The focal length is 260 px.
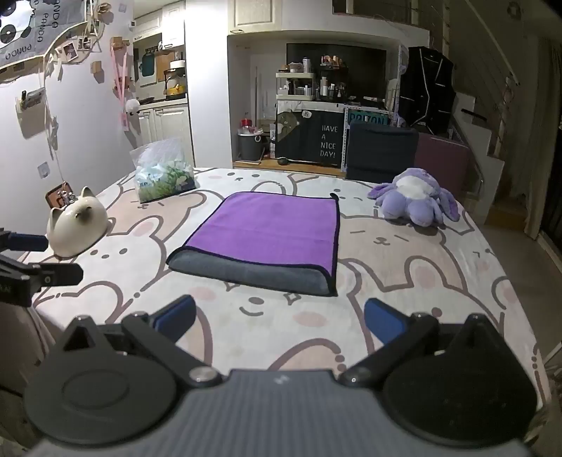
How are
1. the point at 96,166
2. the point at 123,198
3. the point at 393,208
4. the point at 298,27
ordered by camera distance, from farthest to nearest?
the point at 298,27 > the point at 96,166 > the point at 123,198 > the point at 393,208

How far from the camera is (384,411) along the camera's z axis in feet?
0.142

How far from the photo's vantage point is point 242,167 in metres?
2.395

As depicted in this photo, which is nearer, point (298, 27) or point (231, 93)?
point (298, 27)

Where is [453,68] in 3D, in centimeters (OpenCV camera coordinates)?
(138.5, -136.5, 140.8)

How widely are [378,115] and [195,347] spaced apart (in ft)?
7.148

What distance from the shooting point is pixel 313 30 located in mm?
1561

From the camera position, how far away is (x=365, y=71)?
6.564 ft

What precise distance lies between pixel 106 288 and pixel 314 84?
222.9cm

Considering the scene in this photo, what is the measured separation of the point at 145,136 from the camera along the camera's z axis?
96.89 inches

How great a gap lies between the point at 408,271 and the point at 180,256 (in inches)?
16.61

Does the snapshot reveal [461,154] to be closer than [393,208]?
No

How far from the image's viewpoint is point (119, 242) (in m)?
0.516

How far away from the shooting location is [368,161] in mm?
1294

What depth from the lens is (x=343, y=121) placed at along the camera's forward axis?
6.635 feet

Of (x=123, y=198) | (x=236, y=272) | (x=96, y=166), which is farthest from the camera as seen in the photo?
(x=96, y=166)

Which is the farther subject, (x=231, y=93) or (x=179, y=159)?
(x=231, y=93)

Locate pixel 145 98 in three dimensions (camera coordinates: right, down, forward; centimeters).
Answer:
(-160.0, -166.4, 247.8)

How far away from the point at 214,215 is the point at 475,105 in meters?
2.272

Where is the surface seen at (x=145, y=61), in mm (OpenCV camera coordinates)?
(-1680, -2210, 2365)

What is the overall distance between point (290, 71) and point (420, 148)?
127.3cm

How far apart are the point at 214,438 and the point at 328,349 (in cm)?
31.4

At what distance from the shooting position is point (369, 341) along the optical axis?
1.074ft
